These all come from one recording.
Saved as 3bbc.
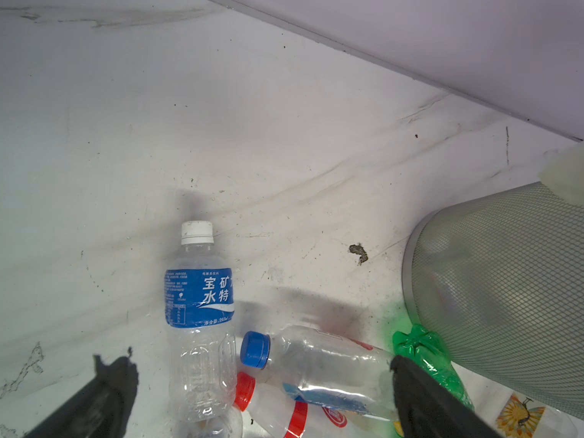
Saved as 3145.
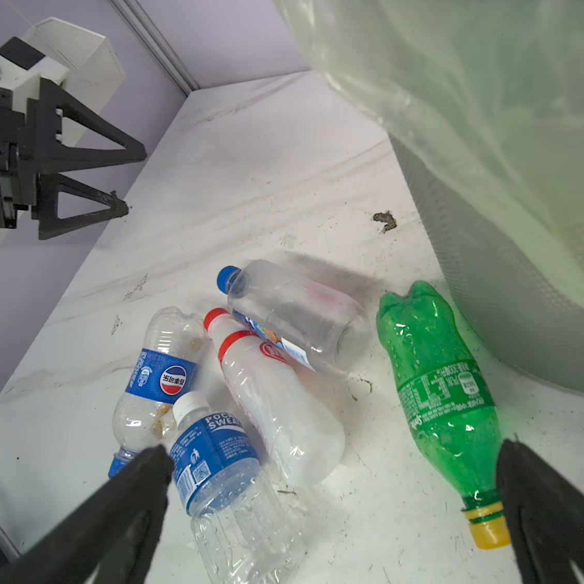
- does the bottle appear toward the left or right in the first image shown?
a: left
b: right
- a
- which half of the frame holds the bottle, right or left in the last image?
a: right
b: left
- a
